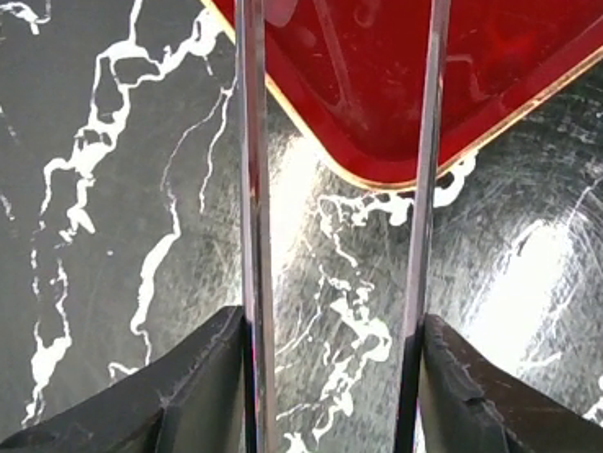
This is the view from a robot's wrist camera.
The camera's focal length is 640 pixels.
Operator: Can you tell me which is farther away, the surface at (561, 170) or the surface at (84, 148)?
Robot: the surface at (84, 148)
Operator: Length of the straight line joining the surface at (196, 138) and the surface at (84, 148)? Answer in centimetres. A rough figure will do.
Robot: approx. 5 centimeters
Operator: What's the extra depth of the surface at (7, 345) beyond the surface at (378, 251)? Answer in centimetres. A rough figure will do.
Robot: approx. 4 centimeters
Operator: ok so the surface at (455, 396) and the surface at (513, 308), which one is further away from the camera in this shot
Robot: the surface at (513, 308)
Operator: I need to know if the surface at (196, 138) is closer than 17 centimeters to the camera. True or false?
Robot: false
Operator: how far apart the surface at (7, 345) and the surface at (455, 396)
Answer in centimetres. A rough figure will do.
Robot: approx. 25 centimeters
